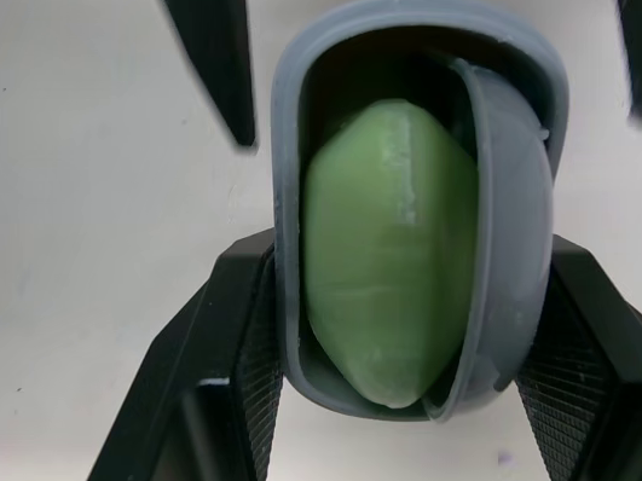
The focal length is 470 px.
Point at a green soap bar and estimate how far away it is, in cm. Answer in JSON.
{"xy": [389, 197], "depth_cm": 5.9}
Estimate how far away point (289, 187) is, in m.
0.066
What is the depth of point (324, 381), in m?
0.075
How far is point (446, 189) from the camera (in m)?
0.060
